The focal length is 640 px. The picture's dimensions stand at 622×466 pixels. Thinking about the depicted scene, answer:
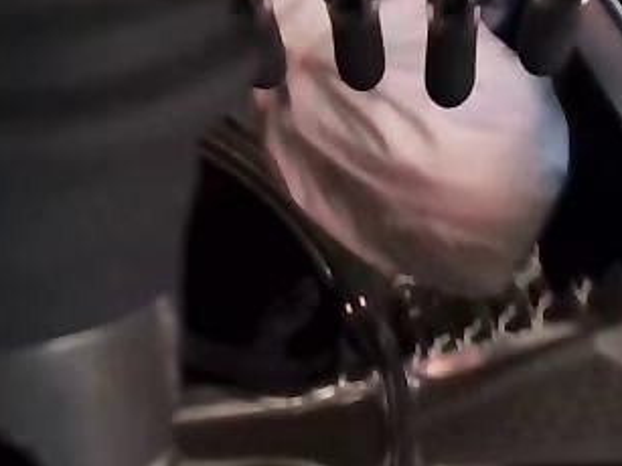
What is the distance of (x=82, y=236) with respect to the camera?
64mm

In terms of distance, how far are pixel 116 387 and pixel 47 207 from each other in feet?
0.079

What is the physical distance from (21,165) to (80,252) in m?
0.011

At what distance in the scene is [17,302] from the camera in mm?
66

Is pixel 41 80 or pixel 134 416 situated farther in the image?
pixel 134 416

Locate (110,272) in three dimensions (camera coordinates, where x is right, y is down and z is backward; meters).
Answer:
(-0.020, 0.004, -0.068)

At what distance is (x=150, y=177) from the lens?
65 millimetres

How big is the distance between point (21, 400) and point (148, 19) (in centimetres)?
4.3

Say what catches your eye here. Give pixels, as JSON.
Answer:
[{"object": "pale bundled cloth", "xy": [420, 169]}]

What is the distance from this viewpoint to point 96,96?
0.057 metres

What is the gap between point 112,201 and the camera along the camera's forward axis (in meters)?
0.064

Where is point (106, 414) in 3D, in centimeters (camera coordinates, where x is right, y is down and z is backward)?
(-2.3, 2.1, -7.6)

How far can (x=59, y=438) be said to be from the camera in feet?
0.249

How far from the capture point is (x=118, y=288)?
6.9 cm

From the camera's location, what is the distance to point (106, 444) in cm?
7.8
